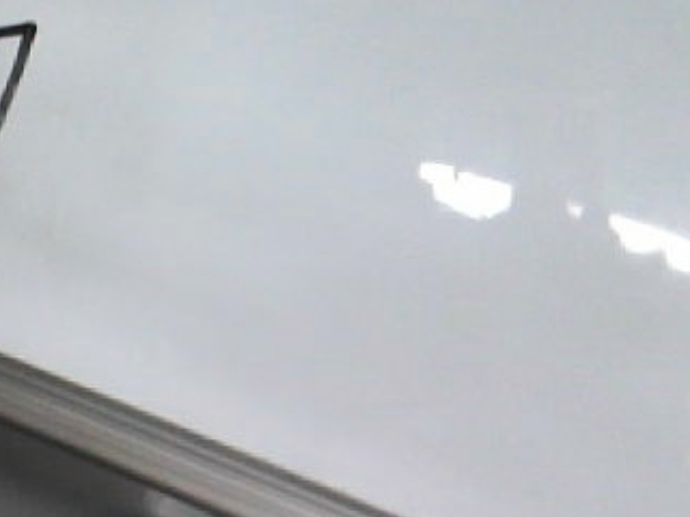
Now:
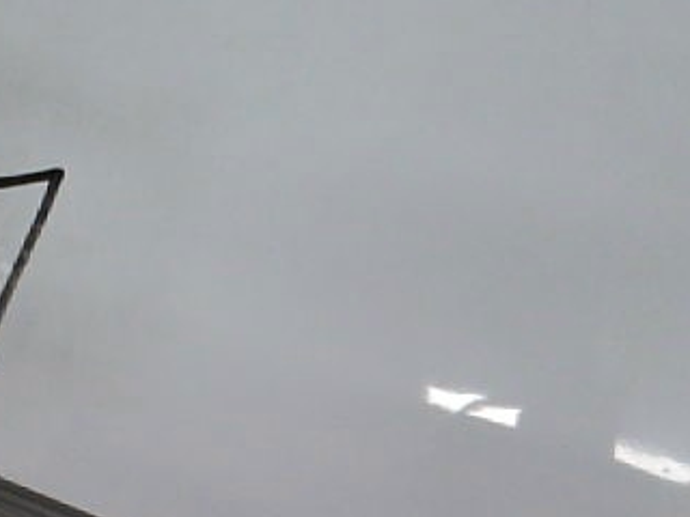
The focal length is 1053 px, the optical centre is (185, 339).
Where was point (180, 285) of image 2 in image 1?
[163, 152]
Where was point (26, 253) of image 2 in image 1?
[3, 113]
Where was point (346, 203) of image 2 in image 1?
[337, 66]
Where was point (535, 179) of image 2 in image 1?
[538, 43]
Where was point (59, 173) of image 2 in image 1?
[32, 27]
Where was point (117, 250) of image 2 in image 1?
[97, 114]
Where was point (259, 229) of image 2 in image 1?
[246, 93]
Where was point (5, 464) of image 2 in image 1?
out of view
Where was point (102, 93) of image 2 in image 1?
out of view
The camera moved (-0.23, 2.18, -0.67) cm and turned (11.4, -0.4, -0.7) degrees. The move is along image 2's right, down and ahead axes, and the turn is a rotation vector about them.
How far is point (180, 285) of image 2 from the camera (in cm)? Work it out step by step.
In image 1: (163, 152)
Lens distortion: small
Corrected for the turn = (163, 152) rotated by (-11.4, 0.4, 0.7) degrees = (172, 363)
Parallax in y = 363 − 285 = 78 px
Pixels from centre = 363 − 339 = 24 px
Depth = (focal length × move down − pixels from centre × move ahead) / parallax = (1053 × 2.18 − 24 × (-0.67)) / 78 = (2295.54 − (-16.08)) / 78 = 2311.62 / 78 = 29.6 cm
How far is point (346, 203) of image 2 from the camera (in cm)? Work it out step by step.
In image 1: (337, 66)
Lens distortion: small
Corrected for the turn = (337, 66) rotated by (-11.4, 0.4, 0.7) degrees = (342, 283)
Parallax in y = 283 − 203 = 80 px
Pixels from centre = 283 − 339 = -56 px
Depth = (focal length × move down − pixels from centre × move ahead) / parallax = (1053 × 2.18 − (-56) × (-0.67)) / 80 = (2295.54 − 37.52) / 80 = 2258.02 / 80 = 28.2 cm
